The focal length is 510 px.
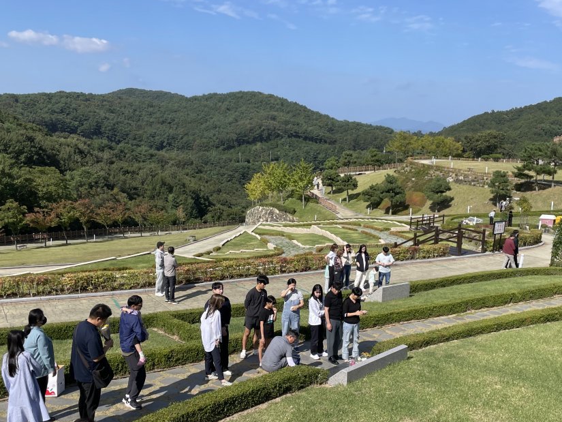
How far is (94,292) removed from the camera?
16527 millimetres

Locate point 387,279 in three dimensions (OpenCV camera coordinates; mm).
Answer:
(3528, 2295, 16843)

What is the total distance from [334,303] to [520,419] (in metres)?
3.77

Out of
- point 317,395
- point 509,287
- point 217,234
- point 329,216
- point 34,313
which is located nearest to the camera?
point 34,313

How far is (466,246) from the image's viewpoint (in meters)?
29.0

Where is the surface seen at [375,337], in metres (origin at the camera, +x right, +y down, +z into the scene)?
(2.37, 3.17, 12.58)

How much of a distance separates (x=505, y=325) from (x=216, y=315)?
830 centimetres

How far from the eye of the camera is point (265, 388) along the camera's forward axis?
8586 mm

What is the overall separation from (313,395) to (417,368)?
2.52m

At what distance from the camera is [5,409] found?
838 cm

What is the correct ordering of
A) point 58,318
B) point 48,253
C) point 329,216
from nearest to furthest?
point 58,318 → point 48,253 → point 329,216

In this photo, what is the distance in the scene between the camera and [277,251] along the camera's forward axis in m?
25.5

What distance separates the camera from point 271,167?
264 feet

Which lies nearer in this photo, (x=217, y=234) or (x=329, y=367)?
(x=329, y=367)

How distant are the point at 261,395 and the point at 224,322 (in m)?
1.43

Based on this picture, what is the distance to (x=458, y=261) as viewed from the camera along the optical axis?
23.4 meters

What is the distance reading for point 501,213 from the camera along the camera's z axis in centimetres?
4066

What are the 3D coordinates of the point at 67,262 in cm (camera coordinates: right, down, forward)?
(-1073, 260, 2582)

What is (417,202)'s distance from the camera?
5907 cm

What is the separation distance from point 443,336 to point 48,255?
25.8 meters

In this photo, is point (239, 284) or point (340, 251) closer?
point (340, 251)

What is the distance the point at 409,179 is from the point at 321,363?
57.7 metres

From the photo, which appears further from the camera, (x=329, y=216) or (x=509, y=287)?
(x=329, y=216)
